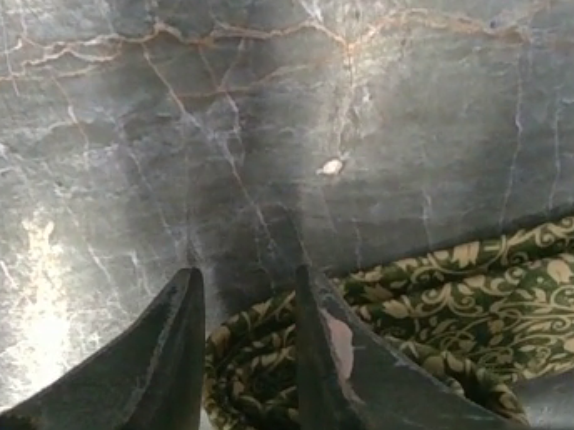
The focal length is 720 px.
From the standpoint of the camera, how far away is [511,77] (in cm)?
13.3

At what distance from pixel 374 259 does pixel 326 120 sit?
38 millimetres

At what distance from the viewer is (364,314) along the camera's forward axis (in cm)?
15.5

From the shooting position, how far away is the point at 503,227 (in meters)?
0.157

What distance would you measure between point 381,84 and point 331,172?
21mm

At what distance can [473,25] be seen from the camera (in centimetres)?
12.6

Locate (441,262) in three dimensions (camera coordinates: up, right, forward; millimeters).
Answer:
(-10, 33, 155)

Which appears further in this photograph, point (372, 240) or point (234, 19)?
point (372, 240)

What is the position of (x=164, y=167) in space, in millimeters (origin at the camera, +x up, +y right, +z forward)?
(9, -24, 137)

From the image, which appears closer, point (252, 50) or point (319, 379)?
point (319, 379)

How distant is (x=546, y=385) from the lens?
0.637 ft

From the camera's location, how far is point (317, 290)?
12.3 cm

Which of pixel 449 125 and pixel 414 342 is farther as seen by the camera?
pixel 414 342

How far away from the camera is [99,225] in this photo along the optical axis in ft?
0.471

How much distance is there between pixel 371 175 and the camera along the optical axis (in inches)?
5.67

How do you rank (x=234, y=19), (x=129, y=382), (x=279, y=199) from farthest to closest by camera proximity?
(x=279, y=199), (x=234, y=19), (x=129, y=382)

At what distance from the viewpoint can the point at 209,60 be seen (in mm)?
124

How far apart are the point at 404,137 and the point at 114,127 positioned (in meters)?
0.055

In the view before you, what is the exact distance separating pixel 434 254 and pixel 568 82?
44 mm

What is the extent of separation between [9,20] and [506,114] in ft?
0.300

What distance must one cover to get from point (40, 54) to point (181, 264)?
0.177 ft

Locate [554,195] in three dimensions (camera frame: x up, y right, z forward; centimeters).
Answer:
(0.4, 5.6, 15.3)

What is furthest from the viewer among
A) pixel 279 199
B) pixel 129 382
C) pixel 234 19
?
pixel 279 199
